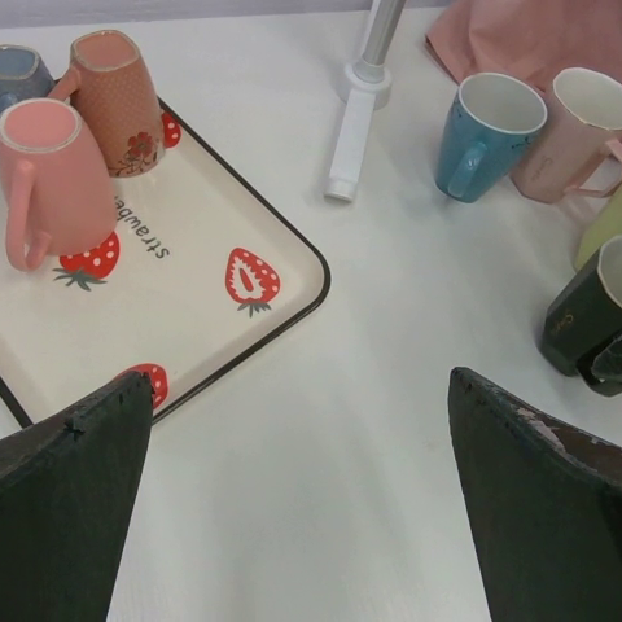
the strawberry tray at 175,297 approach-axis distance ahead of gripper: 22.0 cm
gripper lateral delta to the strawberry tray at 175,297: 10.3 cm left
